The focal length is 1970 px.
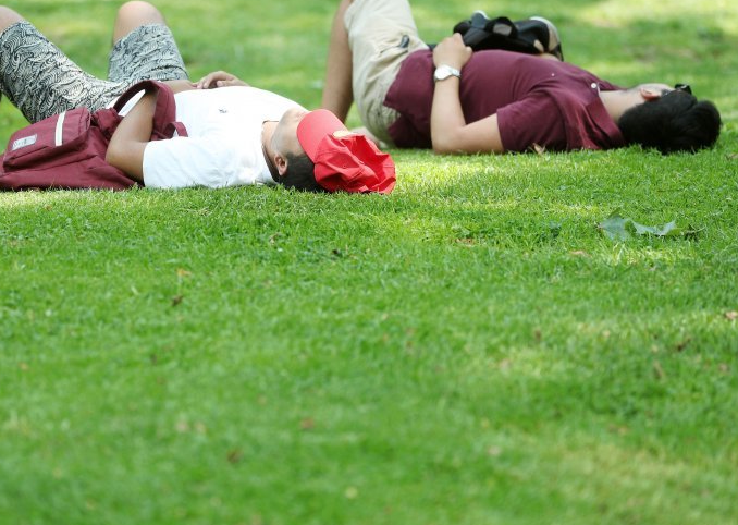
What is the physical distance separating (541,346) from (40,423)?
1662 mm

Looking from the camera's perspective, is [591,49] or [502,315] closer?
[502,315]

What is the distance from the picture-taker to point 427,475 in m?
4.65

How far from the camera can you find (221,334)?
592cm

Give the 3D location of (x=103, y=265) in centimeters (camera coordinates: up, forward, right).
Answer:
(-1, 705, -95)

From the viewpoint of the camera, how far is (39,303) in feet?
20.9

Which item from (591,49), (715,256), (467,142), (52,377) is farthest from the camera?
(591,49)

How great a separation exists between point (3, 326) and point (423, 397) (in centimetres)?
149

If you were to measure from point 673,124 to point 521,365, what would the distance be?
5232 millimetres

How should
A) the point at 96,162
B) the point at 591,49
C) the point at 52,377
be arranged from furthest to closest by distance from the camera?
the point at 591,49, the point at 96,162, the point at 52,377

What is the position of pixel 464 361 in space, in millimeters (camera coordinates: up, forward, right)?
(-286, 5708, 276)

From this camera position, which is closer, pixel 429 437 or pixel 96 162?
pixel 429 437

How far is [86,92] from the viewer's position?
32.2 ft

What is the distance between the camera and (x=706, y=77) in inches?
725

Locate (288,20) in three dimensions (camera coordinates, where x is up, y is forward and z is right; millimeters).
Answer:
(2922, 23691, -965)

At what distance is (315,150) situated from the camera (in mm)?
8597

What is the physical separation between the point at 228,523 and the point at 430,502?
0.49 meters

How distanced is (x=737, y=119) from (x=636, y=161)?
293 centimetres

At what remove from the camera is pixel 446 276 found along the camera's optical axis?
693cm

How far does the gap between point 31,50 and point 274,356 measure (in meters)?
4.53

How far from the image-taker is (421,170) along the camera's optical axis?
10.0 meters

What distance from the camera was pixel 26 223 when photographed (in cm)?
791

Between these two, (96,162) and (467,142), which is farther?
(467,142)
